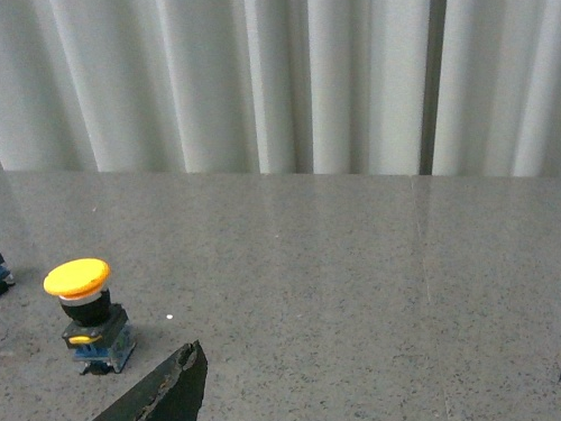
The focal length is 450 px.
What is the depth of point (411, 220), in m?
0.52
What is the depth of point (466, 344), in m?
0.34
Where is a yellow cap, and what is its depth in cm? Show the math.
Position in the image: (77, 278)
Endpoints: (46, 278), (107, 278)
Size in pixels = 107 - 46 = 61 px
Physical size ≈ 3.7 cm
Depth = focal length * physical size / size in pixels = 450 * 3.7 / 61 = 27.3 cm
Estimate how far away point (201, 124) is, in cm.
65.4
